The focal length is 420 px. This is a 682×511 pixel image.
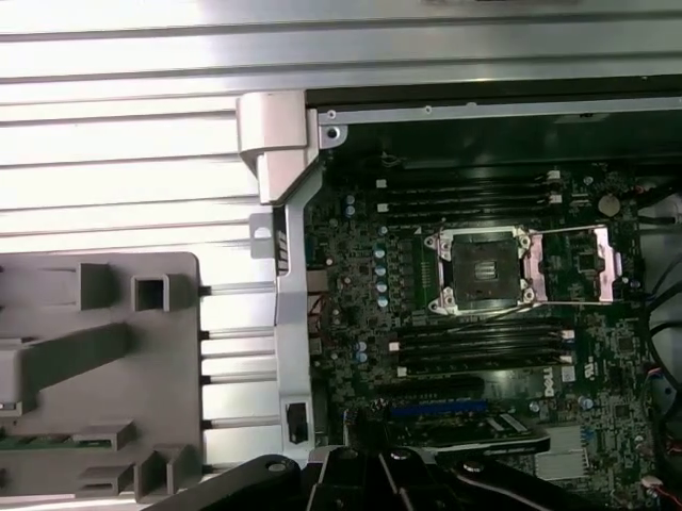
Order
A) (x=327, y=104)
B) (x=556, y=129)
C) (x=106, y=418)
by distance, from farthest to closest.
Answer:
(x=106, y=418)
(x=556, y=129)
(x=327, y=104)

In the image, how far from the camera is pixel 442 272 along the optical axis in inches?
14.29

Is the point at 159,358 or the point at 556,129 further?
the point at 159,358

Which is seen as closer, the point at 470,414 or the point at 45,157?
the point at 470,414

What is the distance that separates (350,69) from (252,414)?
12.82 inches

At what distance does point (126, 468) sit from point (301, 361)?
0.826ft

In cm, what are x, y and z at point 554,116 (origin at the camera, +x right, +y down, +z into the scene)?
(11.5, -7.8, 22.4)

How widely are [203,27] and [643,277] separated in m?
0.46

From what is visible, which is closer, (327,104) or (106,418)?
(327,104)

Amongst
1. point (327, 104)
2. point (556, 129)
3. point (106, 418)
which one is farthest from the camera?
point (106, 418)

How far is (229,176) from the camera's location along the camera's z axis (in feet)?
1.25

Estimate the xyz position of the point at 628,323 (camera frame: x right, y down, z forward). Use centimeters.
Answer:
(25.5, 5.5, 37.0)

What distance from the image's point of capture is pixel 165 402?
369 mm

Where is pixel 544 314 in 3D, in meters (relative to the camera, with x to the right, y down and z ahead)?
(0.178, 0.047, 0.367)

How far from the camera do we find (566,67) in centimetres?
39.4

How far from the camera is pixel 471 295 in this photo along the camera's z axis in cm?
36.2

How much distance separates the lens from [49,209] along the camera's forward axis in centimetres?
37.8

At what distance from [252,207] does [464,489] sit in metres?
0.32

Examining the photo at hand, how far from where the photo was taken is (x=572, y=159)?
365mm

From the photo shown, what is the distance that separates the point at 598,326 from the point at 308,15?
1.258 ft

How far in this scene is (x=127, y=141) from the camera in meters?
0.38

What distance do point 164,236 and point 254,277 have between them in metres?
0.09

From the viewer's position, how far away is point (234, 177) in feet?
1.25
